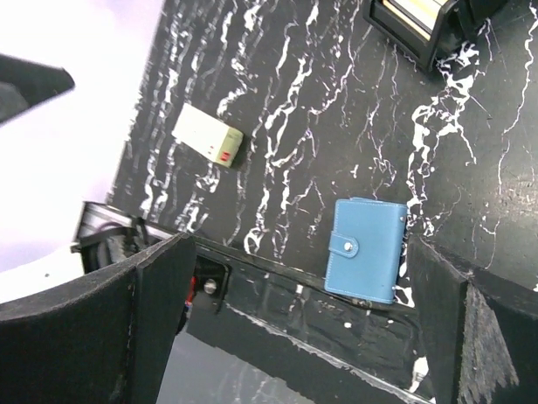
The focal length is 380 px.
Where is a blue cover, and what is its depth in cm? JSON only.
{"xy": [365, 246], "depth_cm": 40.7}
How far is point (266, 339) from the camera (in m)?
0.472
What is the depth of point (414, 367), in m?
0.376
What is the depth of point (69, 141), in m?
0.702
